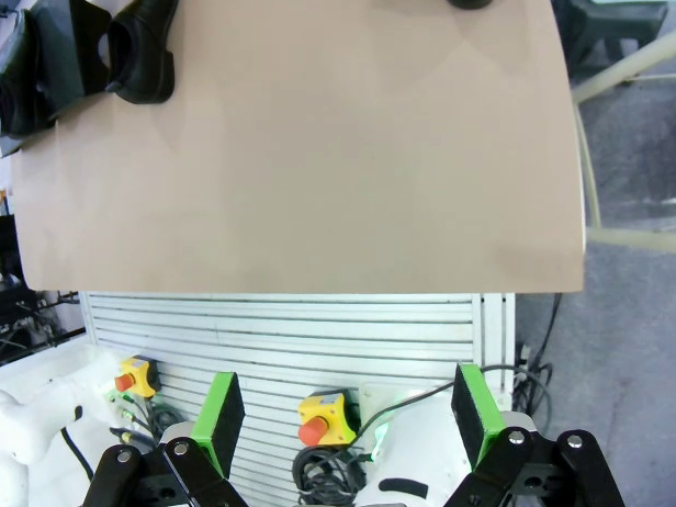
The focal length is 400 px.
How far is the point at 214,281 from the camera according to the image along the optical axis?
538 millimetres

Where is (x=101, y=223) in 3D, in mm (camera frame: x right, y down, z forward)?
(-427, -57, 631)

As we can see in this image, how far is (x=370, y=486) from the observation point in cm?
43.6

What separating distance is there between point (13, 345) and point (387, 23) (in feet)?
11.294

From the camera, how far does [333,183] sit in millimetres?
443

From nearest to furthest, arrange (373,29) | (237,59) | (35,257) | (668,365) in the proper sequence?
(373,29) → (237,59) → (35,257) → (668,365)

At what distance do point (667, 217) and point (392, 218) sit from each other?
1.120m

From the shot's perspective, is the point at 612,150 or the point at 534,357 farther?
the point at 534,357

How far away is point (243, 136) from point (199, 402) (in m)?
0.605

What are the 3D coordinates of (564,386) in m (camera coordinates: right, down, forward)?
(0.774, 0.451, 1.154)

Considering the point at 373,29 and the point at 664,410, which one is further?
the point at 664,410

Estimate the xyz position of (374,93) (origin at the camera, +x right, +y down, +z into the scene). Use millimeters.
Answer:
(39, -172, 406)

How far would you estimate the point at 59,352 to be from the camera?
3.406 ft

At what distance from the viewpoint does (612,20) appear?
24.45 inches

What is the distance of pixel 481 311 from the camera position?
0.532 m

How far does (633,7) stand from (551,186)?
674 mm

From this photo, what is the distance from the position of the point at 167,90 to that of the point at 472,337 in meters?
0.566

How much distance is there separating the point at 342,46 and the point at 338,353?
18.00 inches

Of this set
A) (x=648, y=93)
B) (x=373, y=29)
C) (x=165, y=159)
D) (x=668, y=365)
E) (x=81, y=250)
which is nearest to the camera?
(x=373, y=29)

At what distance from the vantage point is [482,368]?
54.1 cm

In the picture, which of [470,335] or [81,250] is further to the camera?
[81,250]

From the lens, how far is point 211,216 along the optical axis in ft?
1.708

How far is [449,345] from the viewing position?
1.829 ft
